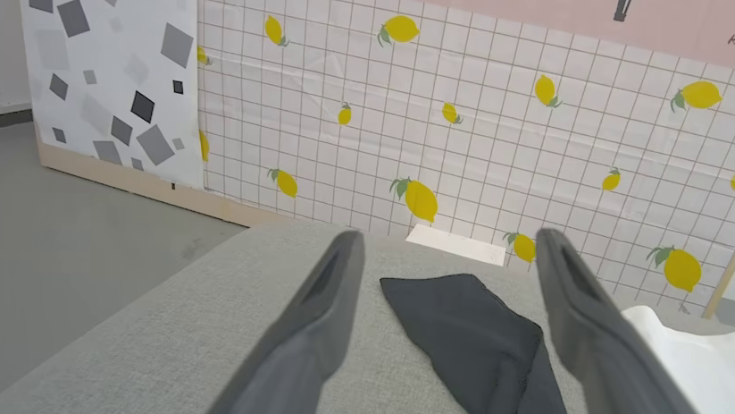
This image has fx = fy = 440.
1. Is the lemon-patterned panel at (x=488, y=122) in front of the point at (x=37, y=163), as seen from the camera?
yes
